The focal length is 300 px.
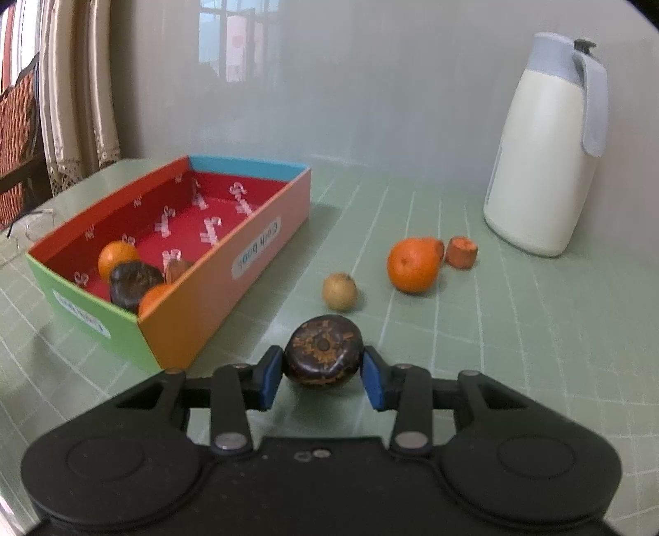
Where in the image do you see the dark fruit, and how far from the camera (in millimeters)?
[323,349], 127 millimeters

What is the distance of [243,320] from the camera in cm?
20.9

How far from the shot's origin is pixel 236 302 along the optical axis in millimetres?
215

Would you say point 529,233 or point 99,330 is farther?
point 529,233

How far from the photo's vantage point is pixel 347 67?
0.369 meters

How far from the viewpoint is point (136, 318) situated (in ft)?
0.404

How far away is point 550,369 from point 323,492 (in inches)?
8.59

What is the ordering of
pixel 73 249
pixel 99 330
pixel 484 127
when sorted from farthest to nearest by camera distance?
pixel 484 127
pixel 73 249
pixel 99 330

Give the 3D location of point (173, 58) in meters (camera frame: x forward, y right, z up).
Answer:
(0.431, -0.290, 0.434)

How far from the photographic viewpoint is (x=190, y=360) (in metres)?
0.173

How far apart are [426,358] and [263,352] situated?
0.344 ft

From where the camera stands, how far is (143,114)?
525 millimetres

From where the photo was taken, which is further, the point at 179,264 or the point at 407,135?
the point at 407,135

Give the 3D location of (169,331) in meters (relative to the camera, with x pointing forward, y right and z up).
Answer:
(0.147, -0.080, -0.027)

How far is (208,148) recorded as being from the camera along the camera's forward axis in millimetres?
526

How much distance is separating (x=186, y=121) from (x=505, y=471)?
655 mm

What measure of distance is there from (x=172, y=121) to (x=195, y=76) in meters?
0.114

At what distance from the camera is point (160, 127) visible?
532 millimetres
